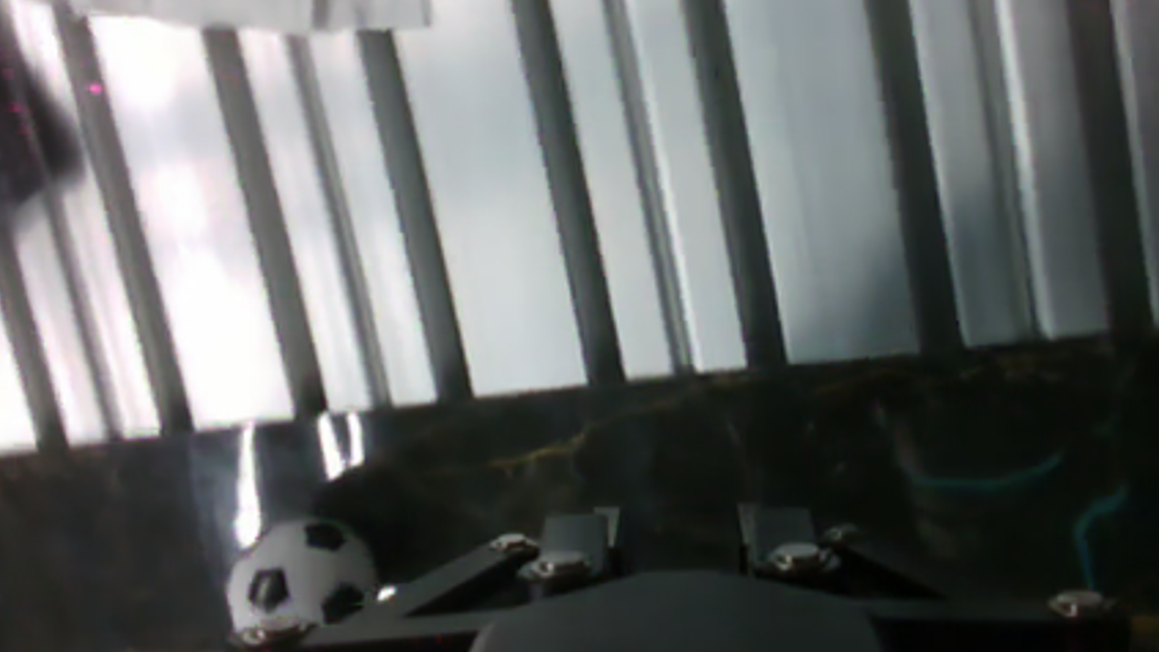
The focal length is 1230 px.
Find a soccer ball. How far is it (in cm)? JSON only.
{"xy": [305, 568], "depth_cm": 29.2}
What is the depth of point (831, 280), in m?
0.278
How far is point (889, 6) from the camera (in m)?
0.264
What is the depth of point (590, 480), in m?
0.301
